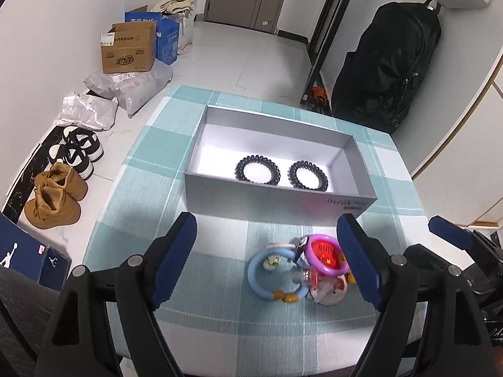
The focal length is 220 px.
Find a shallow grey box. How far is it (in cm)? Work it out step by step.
Position in the image: (229, 135)
Edge pixels: (275, 222), (290, 119)
Apparent size = sqrt((290 - 275)**2 + (222 - 119)**2) = 104 px
Real size ~ 11.4 cm
Depth = focal length * real size / apparent size = 220 * 11.4 / 104 = 24.1 cm
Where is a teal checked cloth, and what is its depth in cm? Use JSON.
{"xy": [217, 328], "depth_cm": 13.4}
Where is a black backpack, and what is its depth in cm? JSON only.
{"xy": [380, 78], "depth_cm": 45.5}
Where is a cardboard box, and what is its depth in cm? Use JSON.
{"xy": [128, 46], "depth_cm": 73.3}
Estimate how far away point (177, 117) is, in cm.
28.6
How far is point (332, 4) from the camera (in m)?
1.515
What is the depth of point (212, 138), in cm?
25.2
